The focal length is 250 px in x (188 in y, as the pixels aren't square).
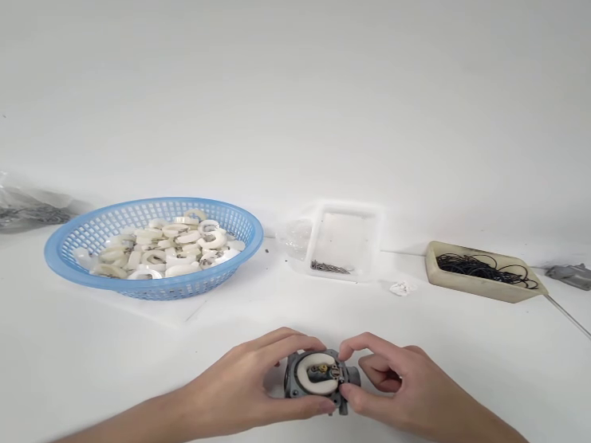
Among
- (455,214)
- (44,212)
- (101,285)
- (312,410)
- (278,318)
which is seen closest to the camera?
(312,410)

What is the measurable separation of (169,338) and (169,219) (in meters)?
0.286

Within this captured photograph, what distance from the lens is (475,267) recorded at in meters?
0.464

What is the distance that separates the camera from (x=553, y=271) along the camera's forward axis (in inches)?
20.27

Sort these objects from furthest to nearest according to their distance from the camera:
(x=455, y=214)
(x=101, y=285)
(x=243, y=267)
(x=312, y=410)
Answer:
(x=455, y=214) > (x=243, y=267) > (x=101, y=285) > (x=312, y=410)

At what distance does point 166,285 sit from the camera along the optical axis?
0.291 metres

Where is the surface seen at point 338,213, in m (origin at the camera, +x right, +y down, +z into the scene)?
(0.082, -0.019, 0.490)

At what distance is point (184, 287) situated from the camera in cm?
31.6

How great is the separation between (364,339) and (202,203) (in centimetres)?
40.6

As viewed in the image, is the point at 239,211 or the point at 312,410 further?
the point at 239,211

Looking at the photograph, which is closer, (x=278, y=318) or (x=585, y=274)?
(x=278, y=318)

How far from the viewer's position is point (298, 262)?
470mm

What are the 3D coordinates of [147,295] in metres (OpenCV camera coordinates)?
(-0.196, 0.130, 0.317)

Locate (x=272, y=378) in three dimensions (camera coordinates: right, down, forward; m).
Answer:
(-0.027, 0.234, 0.259)

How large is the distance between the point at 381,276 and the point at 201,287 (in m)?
0.314

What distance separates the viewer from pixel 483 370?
0.301m

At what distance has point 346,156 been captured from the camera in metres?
1.188

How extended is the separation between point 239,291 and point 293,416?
229 millimetres

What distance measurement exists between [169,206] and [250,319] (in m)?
0.316

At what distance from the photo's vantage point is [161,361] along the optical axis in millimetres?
263

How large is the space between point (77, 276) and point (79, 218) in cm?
15.7

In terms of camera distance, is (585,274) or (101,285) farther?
(585,274)

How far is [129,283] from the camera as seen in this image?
0.898 ft
